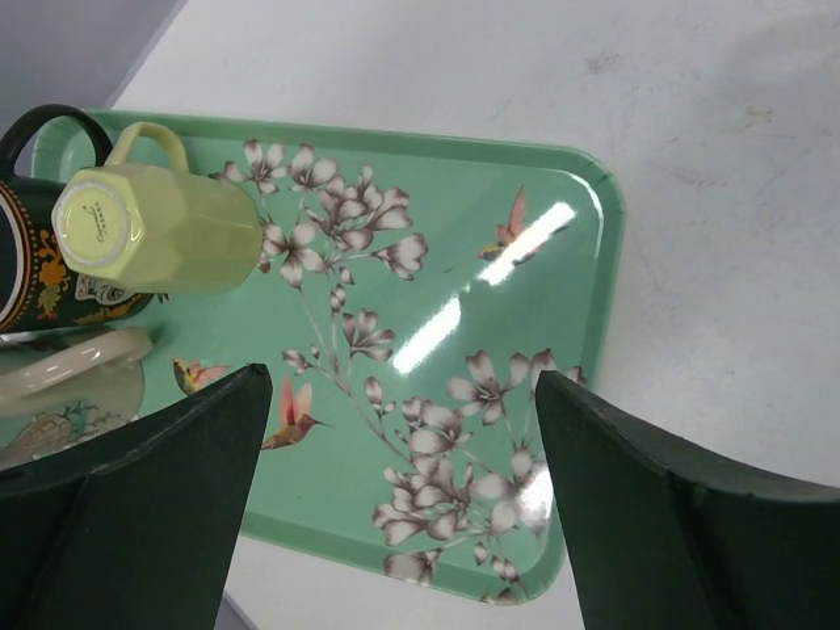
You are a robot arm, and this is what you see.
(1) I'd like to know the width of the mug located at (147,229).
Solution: 11.7 cm
